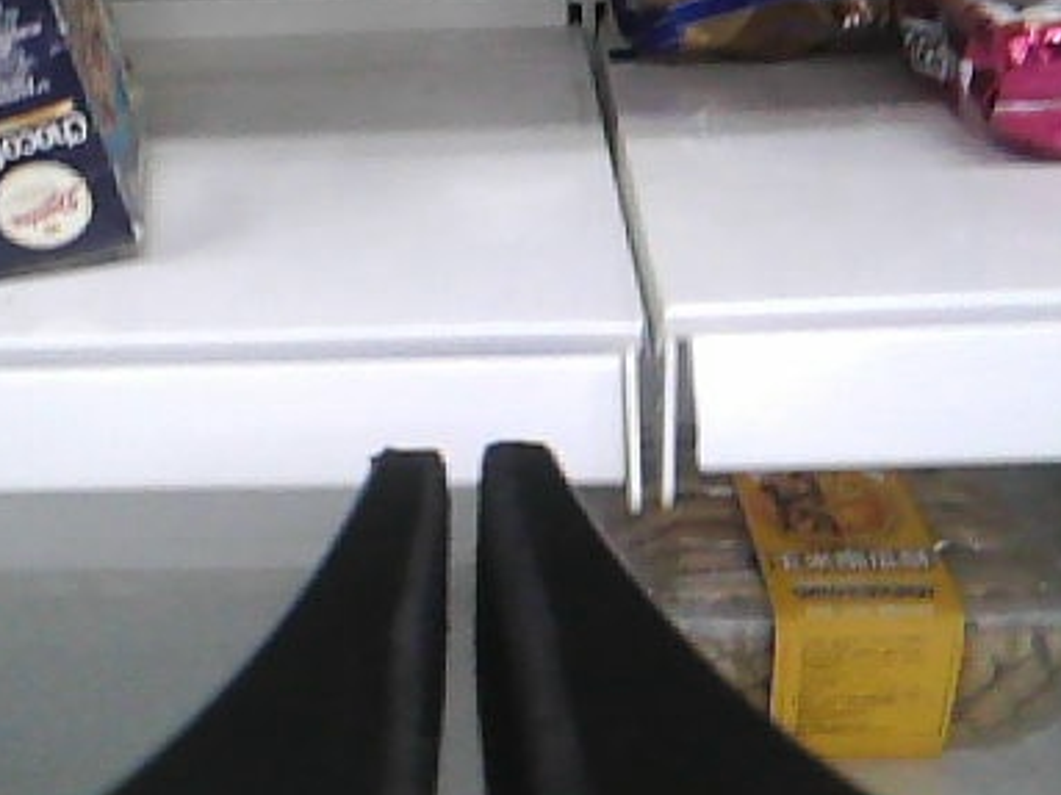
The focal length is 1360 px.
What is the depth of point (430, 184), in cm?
41.5
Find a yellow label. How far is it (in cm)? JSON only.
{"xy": [871, 616], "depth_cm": 53.6}
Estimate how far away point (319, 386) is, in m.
0.305
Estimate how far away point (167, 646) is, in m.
0.690
